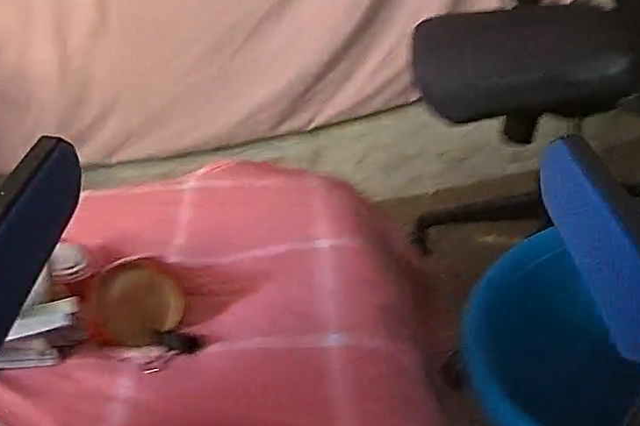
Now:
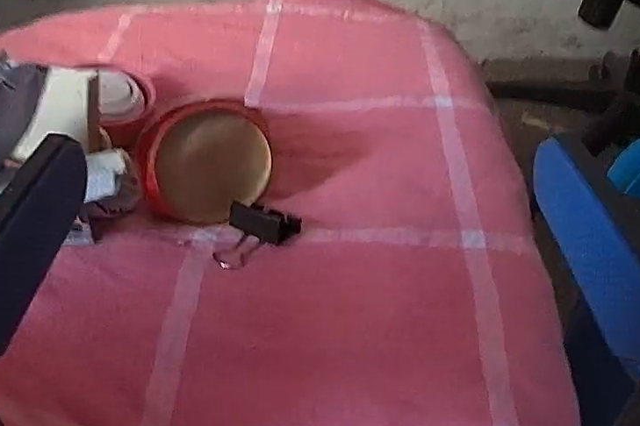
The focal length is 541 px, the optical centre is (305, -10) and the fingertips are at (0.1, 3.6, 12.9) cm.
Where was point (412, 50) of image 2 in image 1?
[302, 205]
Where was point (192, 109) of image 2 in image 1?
[123, 266]
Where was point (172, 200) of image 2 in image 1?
[110, 330]
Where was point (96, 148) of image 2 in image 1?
[55, 299]
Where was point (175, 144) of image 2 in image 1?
[106, 288]
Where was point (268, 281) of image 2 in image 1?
[181, 377]
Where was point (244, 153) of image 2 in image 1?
[156, 293]
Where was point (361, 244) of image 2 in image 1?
[249, 349]
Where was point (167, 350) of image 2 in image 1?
[108, 425]
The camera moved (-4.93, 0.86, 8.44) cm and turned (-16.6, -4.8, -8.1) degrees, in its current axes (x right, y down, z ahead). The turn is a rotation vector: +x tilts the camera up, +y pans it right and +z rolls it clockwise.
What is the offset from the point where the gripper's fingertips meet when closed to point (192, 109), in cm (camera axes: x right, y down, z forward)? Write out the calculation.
Match in image 1: (123, 266)
Lens distortion: too large to triangulate
Depth: about 19.9 cm
Right of the camera: about -4.3 cm
Down from the camera: about 4.5 cm
Offset = (right, down, depth) - fingertips = (-4.3, 4.5, 19.9) - (0.1, 3.6, 12.9) = (-4.4, 0.9, 7.0) cm
Would closing now pinch that exact spot? no
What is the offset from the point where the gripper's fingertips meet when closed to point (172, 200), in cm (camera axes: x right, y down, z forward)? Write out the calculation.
Match in image 1: (110, 330)
Lens distortion: too large to triangulate
Depth: about 19.5 cm
Right of the camera: about -5.2 cm
Down from the camera: about 8.2 cm
Offset = (right, down, depth) - fingertips = (-5.2, 8.2, 19.5) - (0.1, 3.6, 12.9) = (-5.3, 4.6, 6.6) cm
Would closing now pinch that exact spot? no
